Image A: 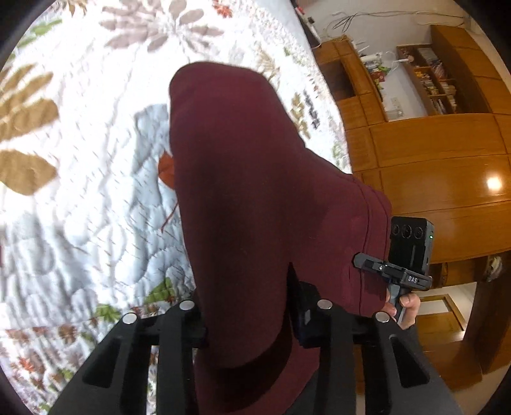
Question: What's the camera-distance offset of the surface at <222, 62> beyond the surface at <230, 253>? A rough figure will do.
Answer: 96 millimetres

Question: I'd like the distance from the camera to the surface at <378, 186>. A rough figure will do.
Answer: 1293 millimetres

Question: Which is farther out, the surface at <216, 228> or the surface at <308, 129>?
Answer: The surface at <308, 129>

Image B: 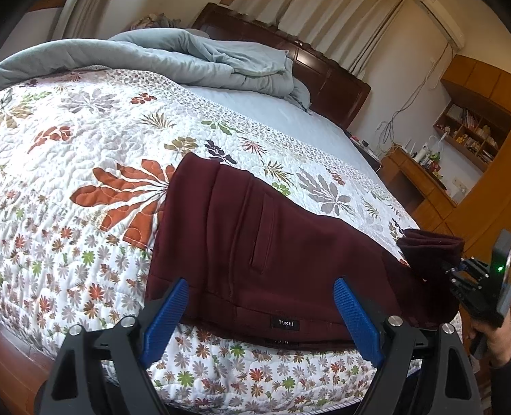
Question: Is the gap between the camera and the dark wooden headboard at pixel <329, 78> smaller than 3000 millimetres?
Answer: Yes

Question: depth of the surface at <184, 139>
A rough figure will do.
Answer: 363 millimetres

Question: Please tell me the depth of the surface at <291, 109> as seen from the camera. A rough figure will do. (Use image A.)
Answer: 306 millimetres

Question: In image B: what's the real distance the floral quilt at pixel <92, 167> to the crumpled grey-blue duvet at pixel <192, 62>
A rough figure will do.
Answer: 737 millimetres

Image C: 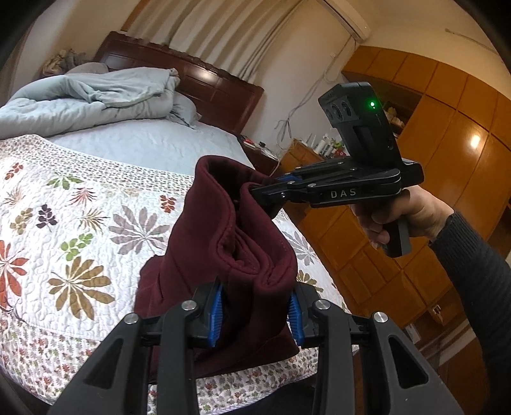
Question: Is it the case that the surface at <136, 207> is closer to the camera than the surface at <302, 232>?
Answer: Yes

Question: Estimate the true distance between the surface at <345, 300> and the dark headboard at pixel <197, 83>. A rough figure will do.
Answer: 2394 millimetres

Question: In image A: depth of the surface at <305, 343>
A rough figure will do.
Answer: 71 millimetres

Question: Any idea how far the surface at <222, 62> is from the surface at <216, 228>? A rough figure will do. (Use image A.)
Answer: 219 millimetres

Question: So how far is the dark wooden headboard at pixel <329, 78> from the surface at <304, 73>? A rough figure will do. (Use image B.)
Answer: 245 millimetres

